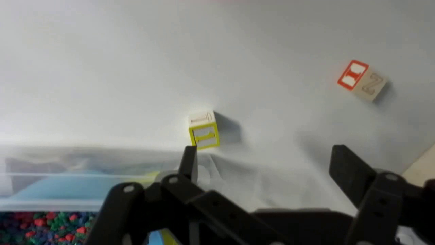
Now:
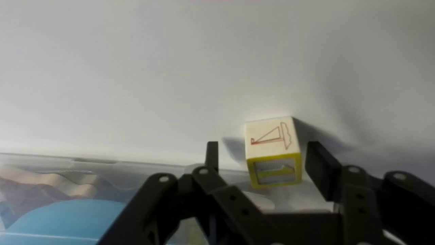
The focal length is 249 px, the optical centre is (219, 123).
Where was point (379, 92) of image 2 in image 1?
[257, 92]
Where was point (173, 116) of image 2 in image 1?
[149, 109]
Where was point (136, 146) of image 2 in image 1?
[123, 133]
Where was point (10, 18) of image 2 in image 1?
[65, 51]
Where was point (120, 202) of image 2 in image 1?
[108, 174]
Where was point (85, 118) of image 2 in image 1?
[92, 112]
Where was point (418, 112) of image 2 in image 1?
[279, 103]
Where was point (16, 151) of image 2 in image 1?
[34, 141]
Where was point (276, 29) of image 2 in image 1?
[202, 59]
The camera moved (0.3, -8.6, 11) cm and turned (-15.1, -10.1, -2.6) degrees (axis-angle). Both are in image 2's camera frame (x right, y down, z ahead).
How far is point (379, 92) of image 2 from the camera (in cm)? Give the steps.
In image 1: (257, 92)
Lens distortion: small
Corrected for the turn = (257, 92) rotated by (15.1, 10.1, 2.6) degrees = (312, 21)
Shift in y = 21 - 92 = -71 px
Pixels from centre = 21 - 123 = -102 px
Depth = (focal length × move down - pixels from centre × move ahead) / shift = (249 × (-8.6) - (-102) × 11) / (-71) = (-2141.4 - (-1122)) / (-71) = -1019.4 / (-71) = 14.4 cm
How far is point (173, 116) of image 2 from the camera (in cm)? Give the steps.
In image 1: (149, 109)
Lens distortion: small
Corrected for the turn = (149, 109) rotated by (15.1, 10.1, 2.6) degrees = (195, 40)
Shift in y = 40 - 116 = -76 px
Pixels from centre = 40 - 123 = -83 px
Depth = (focal length × move down - pixels from centre × move ahead) / shift = (249 × (-8.6) - (-83) × 11) / (-76) = (-2141.4 - (-913)) / (-76) = -1228.4 / (-76) = 16.2 cm
